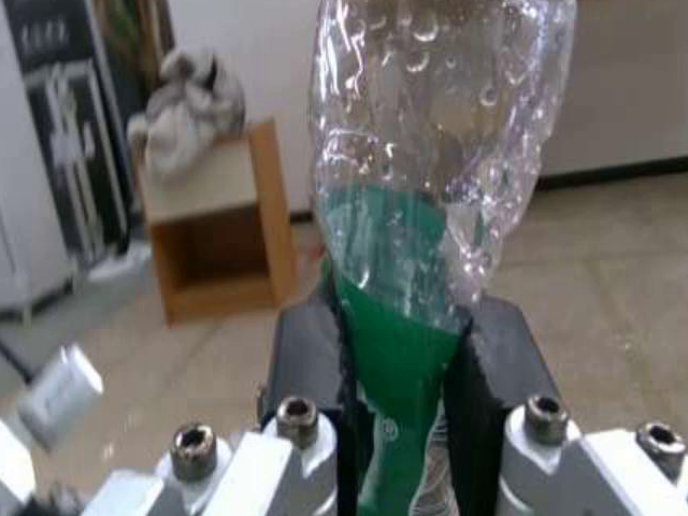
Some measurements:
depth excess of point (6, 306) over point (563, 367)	101 cm.
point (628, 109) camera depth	213 cm.
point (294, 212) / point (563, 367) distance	161 cm.
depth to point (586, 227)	181 cm.
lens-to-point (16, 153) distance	217 cm.
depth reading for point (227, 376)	140 cm.
